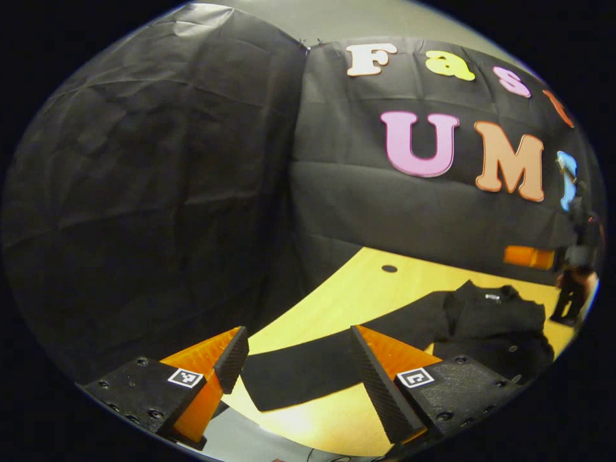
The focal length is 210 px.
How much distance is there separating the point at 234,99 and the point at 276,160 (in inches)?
12.61

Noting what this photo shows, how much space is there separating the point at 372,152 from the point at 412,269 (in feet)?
1.743

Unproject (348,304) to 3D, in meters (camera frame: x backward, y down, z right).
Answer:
(-0.418, 0.185, 0.090)

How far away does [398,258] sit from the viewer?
0.672m

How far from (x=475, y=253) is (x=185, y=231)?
3.230 feet

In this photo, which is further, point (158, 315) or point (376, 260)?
point (376, 260)

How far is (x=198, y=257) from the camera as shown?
1.616 ft

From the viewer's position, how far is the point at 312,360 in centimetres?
26.9

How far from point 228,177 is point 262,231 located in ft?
0.880

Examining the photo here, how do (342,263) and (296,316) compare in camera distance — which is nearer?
(296,316)

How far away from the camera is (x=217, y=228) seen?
545 mm

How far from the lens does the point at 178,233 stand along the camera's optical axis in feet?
1.412

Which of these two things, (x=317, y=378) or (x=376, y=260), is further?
(x=376, y=260)

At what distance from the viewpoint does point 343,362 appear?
26.3 cm

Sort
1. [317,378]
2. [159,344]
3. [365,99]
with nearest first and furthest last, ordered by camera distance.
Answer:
1. [317,378]
2. [159,344]
3. [365,99]

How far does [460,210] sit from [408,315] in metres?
0.515

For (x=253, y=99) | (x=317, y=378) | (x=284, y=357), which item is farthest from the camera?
(x=253, y=99)

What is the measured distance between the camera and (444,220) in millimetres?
643

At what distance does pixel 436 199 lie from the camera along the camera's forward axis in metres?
0.645

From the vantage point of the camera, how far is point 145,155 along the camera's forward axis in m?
0.316

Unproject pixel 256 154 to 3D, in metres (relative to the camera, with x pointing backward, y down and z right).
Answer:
(-0.641, -0.302, -0.176)

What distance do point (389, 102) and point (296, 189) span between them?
63.5cm

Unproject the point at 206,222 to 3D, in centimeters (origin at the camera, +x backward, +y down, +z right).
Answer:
(-50.6, -2.7, -27.7)
